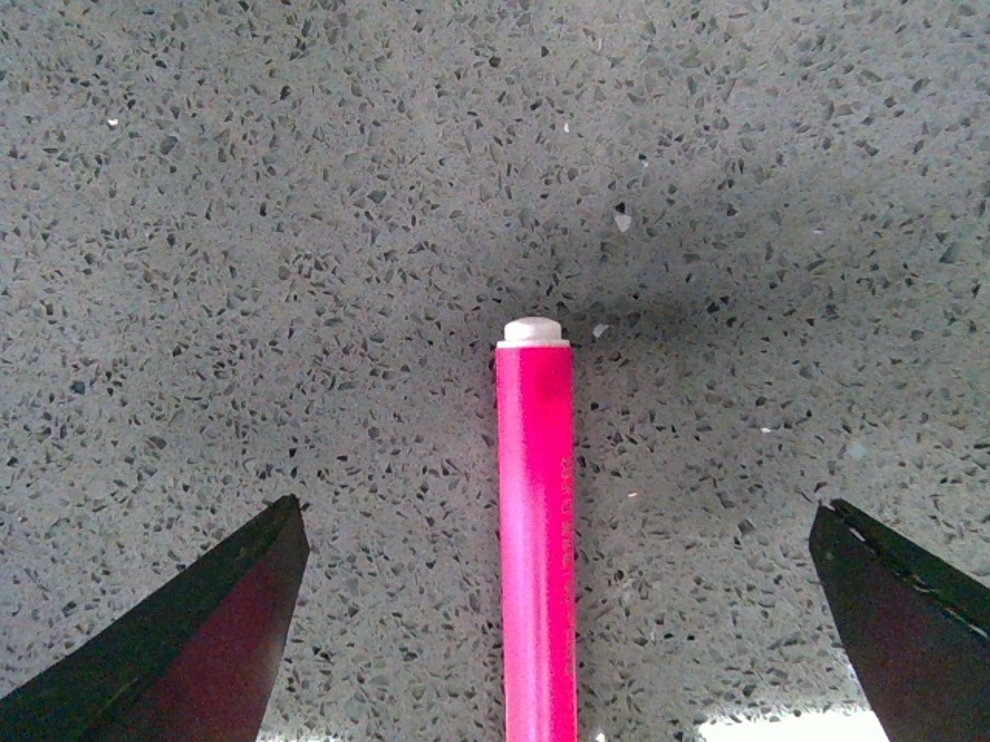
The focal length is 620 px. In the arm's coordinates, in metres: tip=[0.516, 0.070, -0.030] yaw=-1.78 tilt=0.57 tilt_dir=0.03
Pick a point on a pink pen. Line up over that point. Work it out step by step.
Pink pen: pixel (534, 354)
Going straight down, the gripper lands at: (551, 494)
Error right in the picture ≈ -0.004 m
Error up in the picture ≈ 0.028 m
Picture right, in the arm's axes = (cos(yaw), sin(yaw)) = (cos(-1.78), sin(-1.78)) = (-0.208, -0.978)
Picture up, in the arm's axes = (-sin(yaw), cos(yaw)) = (0.978, -0.208)
Move = error right · picture right + error up · picture up = -0.004 · (-0.208, -0.978) + 0.028 · (0.978, -0.208) = (0.028, -0.002) m
Target = tip + move = (0.516, 0.070) + (0.028, -0.002) = (0.544, 0.068) m
Length of the move = √(0.028² + (-0.002)²) = 0.028 m
Lined up before moving (within 0.02 m)? 0.028 ≥ 0.02, so no
